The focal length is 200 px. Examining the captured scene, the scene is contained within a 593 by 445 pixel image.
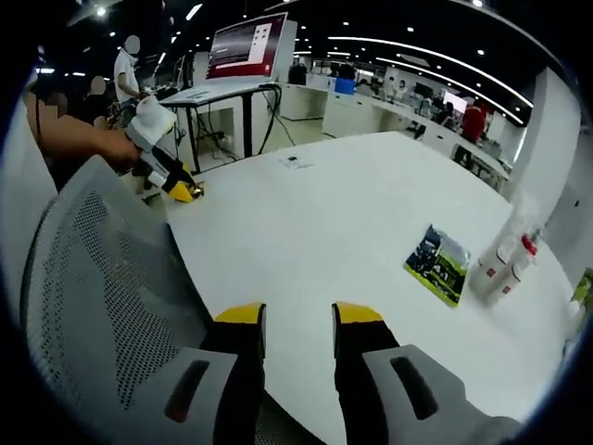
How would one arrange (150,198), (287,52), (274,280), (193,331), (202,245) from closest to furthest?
1. (193,331)
2. (274,280)
3. (202,245)
4. (150,198)
5. (287,52)

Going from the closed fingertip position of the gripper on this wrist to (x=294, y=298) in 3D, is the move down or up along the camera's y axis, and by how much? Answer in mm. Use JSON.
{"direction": "down", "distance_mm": 40}

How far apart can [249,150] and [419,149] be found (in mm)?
784

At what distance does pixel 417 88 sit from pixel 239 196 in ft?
20.277

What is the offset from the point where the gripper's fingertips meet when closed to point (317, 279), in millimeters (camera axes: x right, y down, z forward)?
(13, 22, 115)

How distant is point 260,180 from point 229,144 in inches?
71.35

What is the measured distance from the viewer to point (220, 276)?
0.229 m

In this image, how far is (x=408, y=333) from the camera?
186mm

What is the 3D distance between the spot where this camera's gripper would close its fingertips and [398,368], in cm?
8.4

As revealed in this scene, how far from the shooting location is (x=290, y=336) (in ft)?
0.606

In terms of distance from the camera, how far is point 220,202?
13.23 inches

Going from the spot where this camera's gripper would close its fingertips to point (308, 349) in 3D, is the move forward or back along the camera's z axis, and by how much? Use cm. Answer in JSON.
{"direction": "forward", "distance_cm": 4.7}

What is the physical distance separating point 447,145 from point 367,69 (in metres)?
4.758

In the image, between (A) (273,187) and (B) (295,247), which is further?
(A) (273,187)

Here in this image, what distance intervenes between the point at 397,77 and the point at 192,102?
642.5cm

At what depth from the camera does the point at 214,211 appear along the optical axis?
0.317 metres

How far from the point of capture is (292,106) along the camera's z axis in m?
3.277

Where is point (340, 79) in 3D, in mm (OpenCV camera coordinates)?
(651, -2170, 2433)

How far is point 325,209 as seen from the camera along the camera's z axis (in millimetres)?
347

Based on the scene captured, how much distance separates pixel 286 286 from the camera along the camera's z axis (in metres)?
0.231

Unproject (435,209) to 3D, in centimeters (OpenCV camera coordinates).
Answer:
(33.2, -2.2, 39.4)

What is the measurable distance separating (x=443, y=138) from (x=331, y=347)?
7.903ft

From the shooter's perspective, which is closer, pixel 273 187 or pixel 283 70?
pixel 273 187

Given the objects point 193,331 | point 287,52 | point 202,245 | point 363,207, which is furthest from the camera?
point 287,52

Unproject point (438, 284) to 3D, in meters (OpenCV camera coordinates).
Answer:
(0.221, 0.103, 0.239)

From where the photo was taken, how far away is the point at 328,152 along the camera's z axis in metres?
0.549

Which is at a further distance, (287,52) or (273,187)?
(287,52)
